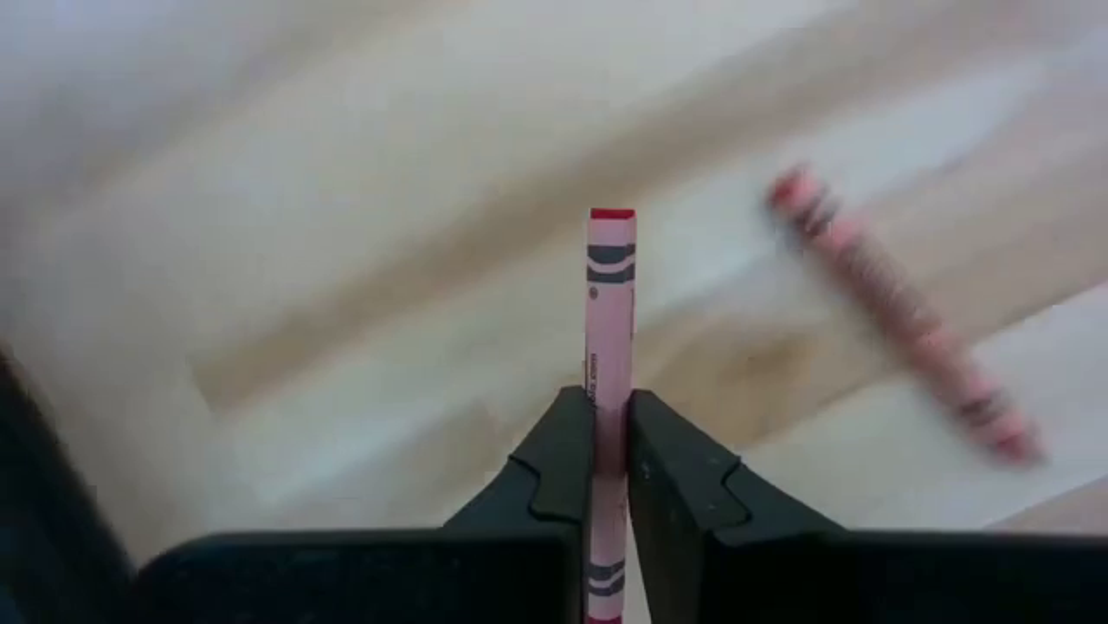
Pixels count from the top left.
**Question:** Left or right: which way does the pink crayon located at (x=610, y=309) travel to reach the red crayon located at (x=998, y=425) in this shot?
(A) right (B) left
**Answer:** A

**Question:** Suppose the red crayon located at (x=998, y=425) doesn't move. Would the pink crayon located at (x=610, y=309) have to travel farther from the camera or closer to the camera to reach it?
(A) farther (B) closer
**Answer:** A

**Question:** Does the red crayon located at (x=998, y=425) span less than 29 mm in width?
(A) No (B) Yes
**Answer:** B

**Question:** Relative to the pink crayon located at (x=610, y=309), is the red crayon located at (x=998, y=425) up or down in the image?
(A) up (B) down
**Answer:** B

